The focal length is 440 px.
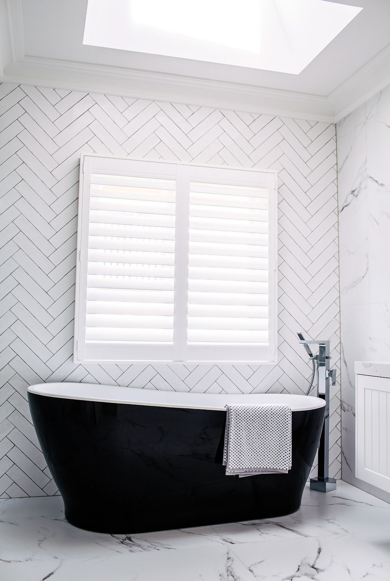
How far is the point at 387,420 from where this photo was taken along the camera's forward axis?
7.54ft

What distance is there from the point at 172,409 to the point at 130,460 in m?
0.31

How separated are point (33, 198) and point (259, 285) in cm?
160

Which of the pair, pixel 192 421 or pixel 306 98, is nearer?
pixel 192 421

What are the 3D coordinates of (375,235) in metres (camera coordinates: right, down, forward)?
(1.18, -0.36, 2.91)

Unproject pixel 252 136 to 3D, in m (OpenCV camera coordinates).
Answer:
(0.42, -1.12, 3.24)

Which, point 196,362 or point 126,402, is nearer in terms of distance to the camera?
point 126,402

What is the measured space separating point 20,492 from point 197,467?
1.21 metres

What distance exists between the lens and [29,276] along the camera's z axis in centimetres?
279

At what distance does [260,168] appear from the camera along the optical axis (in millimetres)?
3217

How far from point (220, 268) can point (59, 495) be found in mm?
1755

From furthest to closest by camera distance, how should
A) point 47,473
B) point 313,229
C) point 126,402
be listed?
point 313,229, point 47,473, point 126,402

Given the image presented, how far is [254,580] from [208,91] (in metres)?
2.84

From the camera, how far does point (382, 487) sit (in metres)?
2.31

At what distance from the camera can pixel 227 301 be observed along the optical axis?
3.03 metres

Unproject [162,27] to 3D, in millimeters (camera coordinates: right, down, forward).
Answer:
(-202, -1616, 2725)

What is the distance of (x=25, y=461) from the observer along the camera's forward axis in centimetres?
269

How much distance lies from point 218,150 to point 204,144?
4.3 inches

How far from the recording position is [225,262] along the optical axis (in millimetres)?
3055

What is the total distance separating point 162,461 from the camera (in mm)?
2141

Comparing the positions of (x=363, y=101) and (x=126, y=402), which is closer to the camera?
(x=126, y=402)

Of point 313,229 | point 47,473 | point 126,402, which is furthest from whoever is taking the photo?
point 313,229

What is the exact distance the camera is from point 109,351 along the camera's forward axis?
2848 mm
